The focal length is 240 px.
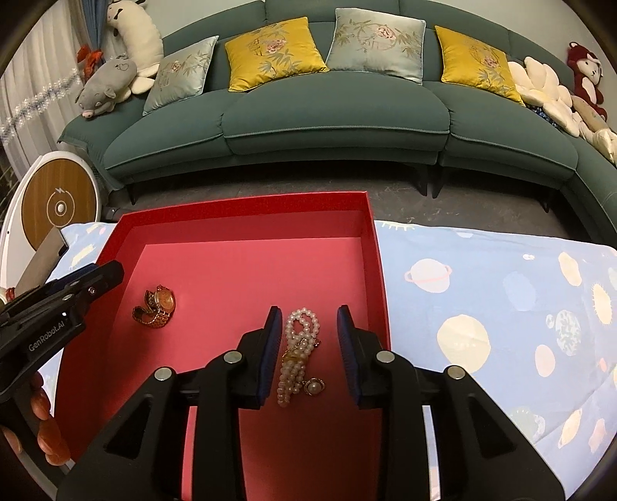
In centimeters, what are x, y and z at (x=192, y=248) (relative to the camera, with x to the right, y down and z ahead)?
(-11.7, -0.2, 21.9)

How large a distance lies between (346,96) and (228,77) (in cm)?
68.6

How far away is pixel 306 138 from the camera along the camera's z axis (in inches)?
24.86

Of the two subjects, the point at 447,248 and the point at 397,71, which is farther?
the point at 397,71

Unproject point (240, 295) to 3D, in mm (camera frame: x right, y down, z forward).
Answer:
(-55, 36, 182)

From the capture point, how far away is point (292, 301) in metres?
0.17

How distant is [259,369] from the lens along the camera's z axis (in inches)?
3.03

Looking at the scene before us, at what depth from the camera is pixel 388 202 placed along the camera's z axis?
0.81m

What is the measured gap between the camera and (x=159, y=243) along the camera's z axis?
0.742 feet

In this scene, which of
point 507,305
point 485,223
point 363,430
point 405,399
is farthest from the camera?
point 485,223

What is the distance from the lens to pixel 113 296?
0.17m

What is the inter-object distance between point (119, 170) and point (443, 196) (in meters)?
1.38

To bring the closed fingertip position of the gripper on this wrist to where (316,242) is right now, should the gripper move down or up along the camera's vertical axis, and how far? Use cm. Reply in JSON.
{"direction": "up", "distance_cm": 4.3}

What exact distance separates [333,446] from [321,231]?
0.546 feet

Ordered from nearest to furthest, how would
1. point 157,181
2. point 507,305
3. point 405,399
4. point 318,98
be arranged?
point 405,399
point 507,305
point 318,98
point 157,181

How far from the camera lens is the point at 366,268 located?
0.17 metres

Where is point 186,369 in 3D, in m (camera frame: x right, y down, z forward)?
(-0.091, 0.089, 0.144)

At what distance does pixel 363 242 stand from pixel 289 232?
0.06 m

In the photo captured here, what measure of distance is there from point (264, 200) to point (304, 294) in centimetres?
8.0

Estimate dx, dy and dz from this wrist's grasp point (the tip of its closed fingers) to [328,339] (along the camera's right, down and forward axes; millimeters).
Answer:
(13, 24, 24)

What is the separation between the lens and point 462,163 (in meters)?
0.63

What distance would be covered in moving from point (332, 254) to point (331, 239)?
0.02 meters

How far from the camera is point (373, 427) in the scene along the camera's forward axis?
0.11m

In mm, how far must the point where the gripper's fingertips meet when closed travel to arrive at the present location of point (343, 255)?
79

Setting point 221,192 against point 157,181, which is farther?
point 157,181

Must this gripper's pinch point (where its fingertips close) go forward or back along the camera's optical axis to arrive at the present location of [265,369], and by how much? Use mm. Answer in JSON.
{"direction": "back", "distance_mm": 48}

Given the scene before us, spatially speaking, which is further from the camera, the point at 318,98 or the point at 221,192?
the point at 221,192
